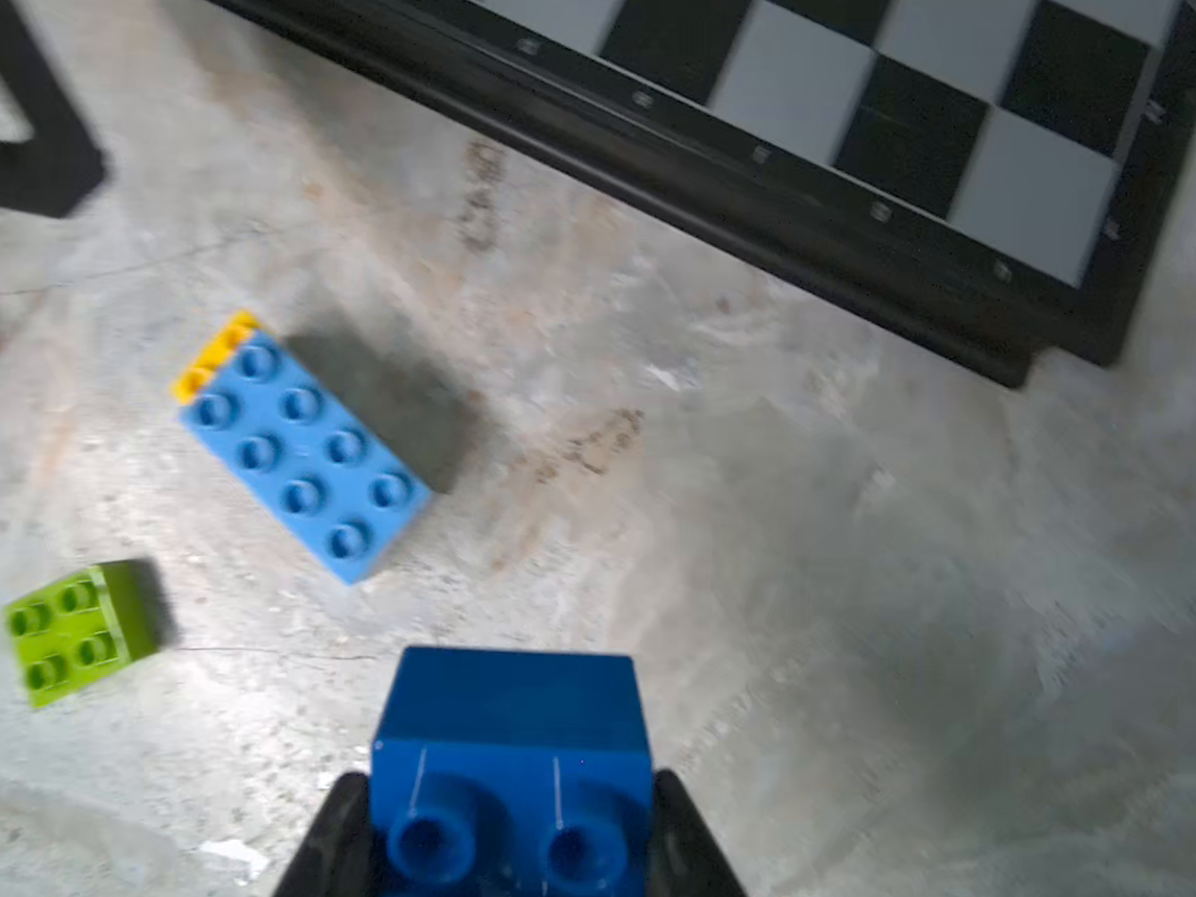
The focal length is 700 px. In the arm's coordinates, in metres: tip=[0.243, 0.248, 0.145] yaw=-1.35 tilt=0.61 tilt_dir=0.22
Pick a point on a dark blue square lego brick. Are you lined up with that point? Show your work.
Dark blue square lego brick: pixel (509, 802)
Where the gripper would land, going straight down: (501, 807)
Error right in the picture ≈ 0.001 m
Error up in the picture ≈ 0.008 m
Picture right, in the arm's axes = (cos(yaw), sin(yaw)) = (cos(-1.35), sin(-1.35)) = (0.219, -0.976)
Picture up, in the arm's axes = (-sin(yaw), cos(yaw)) = (0.976, 0.219)
Move = error right * picture right + error up * picture up = 0.001 * (0.219, -0.976) + 0.008 * (0.976, 0.219) = (0.008, 0.001) m
Target = tip + move = (0.243, 0.248) + (0.008, 0.001) = (0.251, 0.249) m
Distance to move = sqrt(0.008^2 + 0.001^2) = 0.008 m
Lined up (within 0.02 m)? 0.008 < 0.02, so yes
